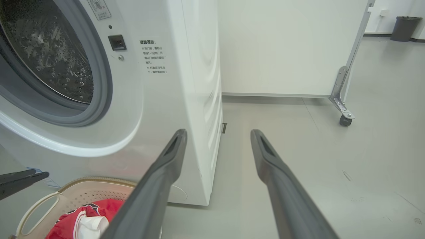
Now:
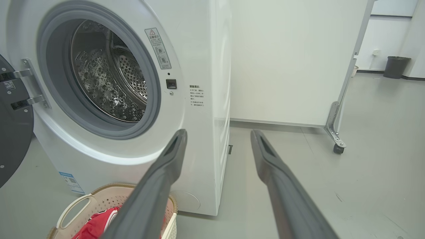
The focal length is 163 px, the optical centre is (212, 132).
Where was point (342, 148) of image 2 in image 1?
[350, 120]
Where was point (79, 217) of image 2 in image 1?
[46, 219]
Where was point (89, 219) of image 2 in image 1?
[57, 222]
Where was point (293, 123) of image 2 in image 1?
[294, 94]
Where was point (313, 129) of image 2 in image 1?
[317, 100]
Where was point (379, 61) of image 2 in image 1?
[386, 23]
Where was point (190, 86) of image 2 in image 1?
[140, 42]
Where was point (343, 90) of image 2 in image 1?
[353, 52]
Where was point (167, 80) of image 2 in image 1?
[110, 37]
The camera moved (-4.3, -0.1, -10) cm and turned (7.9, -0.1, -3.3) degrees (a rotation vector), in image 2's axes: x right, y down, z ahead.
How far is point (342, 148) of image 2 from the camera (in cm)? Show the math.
In image 1: (350, 120)
Lens distortion: small
With the camera's turn undone = (350, 120) rotated by (-7.9, 0.1, 3.3) degrees = (351, 151)
Parallax in x = 351 - 342 = 9 px, too small to triangulate
Depth by eye: about 81.9 cm
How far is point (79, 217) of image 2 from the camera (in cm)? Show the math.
In image 1: (46, 219)
Lens distortion: too large to triangulate
Depth by eye: about 44.5 cm
